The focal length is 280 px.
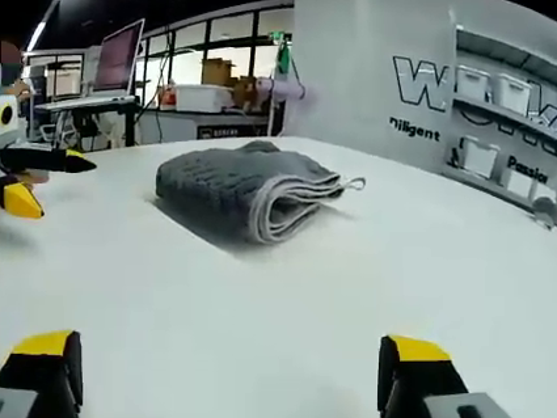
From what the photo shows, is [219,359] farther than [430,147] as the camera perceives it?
No

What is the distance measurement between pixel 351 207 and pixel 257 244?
20.8 centimetres

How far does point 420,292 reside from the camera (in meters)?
0.229

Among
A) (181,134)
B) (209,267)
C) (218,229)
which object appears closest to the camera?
(209,267)

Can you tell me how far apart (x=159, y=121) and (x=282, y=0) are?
2717 millimetres

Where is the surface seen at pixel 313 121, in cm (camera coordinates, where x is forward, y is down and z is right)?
(296.3, -96.8, 41.5)

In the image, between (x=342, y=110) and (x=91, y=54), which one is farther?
(x=91, y=54)

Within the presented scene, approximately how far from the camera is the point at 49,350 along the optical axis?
63 mm

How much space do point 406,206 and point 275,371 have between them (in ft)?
1.454

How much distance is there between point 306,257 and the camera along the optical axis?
0.264 m

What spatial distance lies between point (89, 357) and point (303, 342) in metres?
0.129

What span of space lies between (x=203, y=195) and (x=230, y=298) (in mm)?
119

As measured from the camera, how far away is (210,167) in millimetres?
290

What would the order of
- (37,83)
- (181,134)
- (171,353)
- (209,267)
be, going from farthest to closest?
(37,83) > (181,134) > (209,267) > (171,353)

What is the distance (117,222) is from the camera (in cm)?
26.3

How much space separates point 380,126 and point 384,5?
1384 mm

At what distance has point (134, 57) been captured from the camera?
61.9 centimetres

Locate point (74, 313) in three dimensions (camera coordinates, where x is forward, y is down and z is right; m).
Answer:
(0.135, 0.071, -0.130)

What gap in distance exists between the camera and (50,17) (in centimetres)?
258.6

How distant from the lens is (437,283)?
247mm

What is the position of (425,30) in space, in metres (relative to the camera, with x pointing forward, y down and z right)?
(2.194, -1.847, 1.667)

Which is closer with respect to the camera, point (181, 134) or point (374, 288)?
point (374, 288)

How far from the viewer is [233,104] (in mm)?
2821
